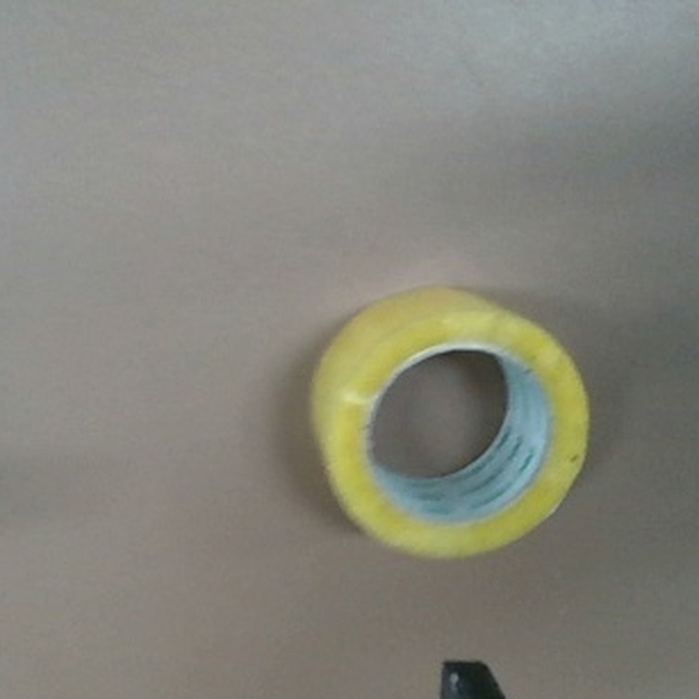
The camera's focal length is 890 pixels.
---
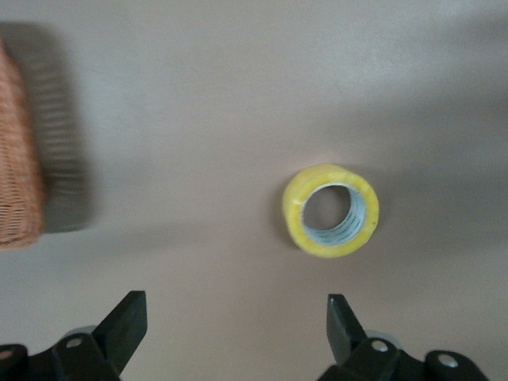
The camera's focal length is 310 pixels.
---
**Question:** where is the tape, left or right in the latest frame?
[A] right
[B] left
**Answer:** A

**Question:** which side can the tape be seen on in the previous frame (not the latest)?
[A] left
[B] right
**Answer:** B

